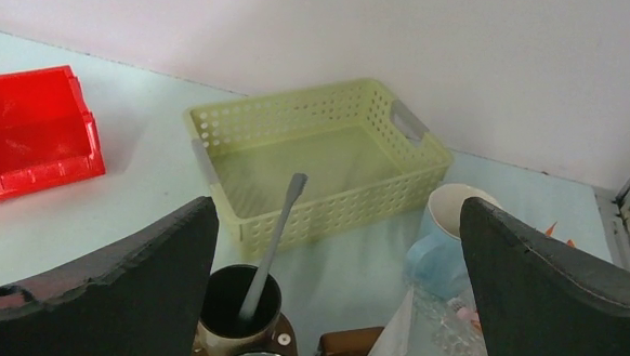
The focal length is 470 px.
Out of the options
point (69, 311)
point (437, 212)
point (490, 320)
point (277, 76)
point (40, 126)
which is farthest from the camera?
point (277, 76)

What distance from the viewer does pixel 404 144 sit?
0.650m

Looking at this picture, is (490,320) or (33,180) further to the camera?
(33,180)

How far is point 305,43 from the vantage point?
70.8 cm

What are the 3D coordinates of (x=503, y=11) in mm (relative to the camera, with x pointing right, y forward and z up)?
(251, 593, 221)

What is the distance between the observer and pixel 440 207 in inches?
18.70

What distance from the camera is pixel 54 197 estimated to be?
573mm

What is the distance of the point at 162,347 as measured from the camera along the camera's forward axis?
0.108 metres

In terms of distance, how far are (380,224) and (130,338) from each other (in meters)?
0.517

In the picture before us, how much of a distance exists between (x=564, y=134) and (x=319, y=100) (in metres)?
0.373

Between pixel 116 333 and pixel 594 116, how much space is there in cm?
72.3

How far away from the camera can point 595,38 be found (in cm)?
58.0

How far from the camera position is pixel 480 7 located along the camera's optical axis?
59.9cm

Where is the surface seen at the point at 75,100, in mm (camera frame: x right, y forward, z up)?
(-305, 602, 100)

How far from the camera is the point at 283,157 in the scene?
665mm

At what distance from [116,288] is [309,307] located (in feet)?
1.407

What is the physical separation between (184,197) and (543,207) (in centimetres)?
49.5

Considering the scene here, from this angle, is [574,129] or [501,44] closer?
[501,44]

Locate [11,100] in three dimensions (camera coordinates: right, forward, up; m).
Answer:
(-0.406, 0.634, 0.105)

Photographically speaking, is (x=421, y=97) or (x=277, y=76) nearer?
(x=421, y=97)

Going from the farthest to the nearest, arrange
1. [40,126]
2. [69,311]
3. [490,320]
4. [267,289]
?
1. [40,126]
2. [267,289]
3. [490,320]
4. [69,311]

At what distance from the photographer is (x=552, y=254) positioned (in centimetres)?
9.3

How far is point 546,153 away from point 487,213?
667 millimetres
